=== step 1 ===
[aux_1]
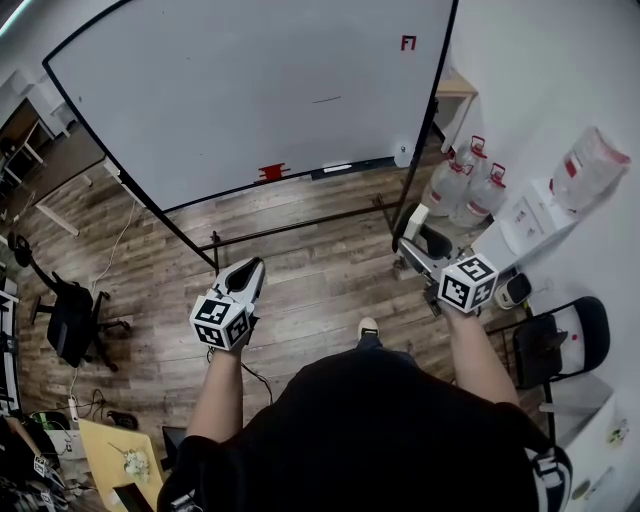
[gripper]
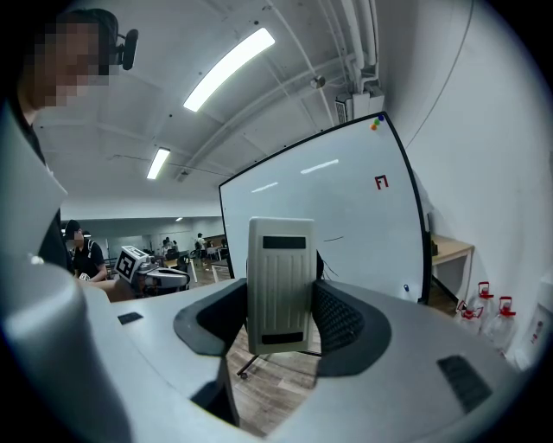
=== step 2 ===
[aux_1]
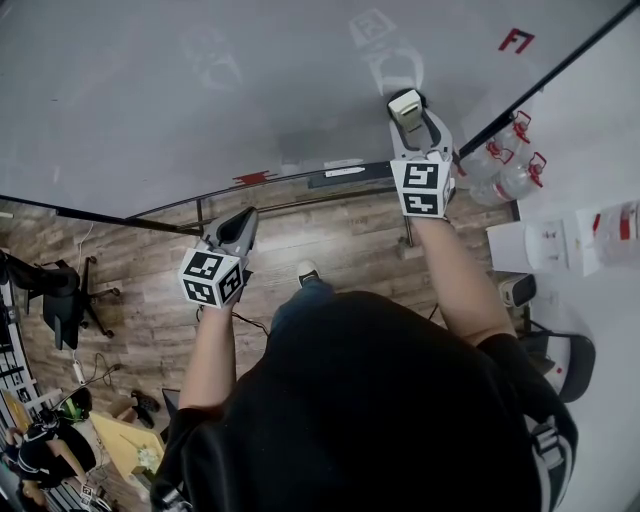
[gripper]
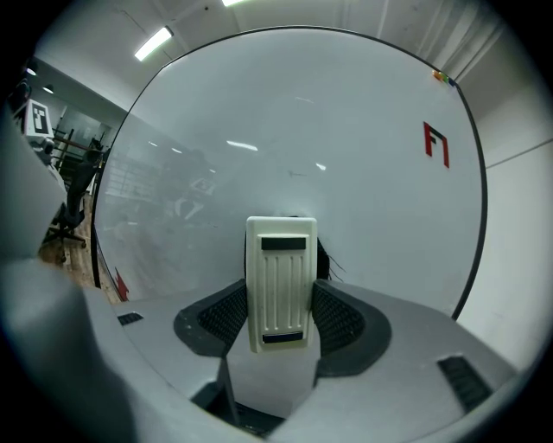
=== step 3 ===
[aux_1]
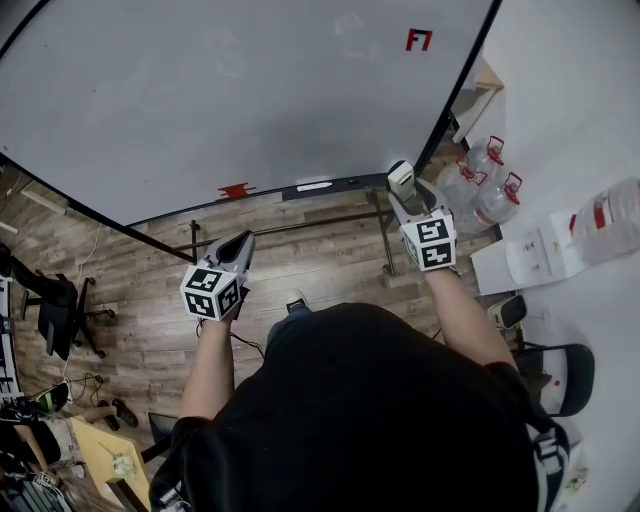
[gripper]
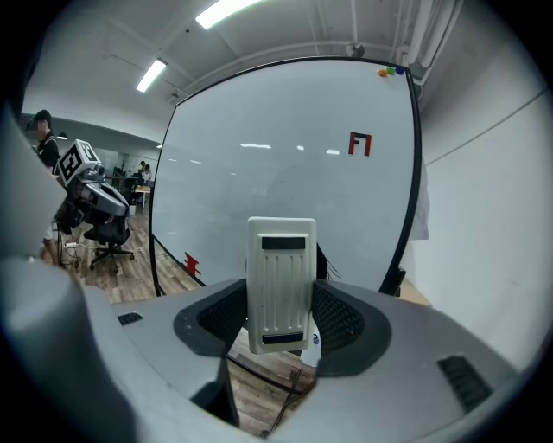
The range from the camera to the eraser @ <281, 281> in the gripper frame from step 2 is 3.6 in.
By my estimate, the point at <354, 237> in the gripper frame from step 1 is 21.1 in from the camera.
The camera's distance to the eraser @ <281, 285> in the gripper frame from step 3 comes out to 3.5 in.
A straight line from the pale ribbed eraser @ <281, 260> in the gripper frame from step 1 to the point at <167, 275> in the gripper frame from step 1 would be 12.8 in long.
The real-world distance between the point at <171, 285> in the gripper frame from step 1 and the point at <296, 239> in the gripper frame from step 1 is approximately 13.6 in.
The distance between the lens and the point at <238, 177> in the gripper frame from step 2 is 5.4 in.
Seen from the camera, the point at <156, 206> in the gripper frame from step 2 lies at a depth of 6.5 in.
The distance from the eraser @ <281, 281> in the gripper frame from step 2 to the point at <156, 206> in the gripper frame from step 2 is 8.7 in.
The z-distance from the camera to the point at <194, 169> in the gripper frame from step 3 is 18.1 in.
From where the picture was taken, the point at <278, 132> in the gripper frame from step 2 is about 5.2 in away.
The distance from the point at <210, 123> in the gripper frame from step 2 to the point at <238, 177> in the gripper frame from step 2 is 4.4 in.
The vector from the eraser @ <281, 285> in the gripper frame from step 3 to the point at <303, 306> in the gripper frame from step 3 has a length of 1.0 in.
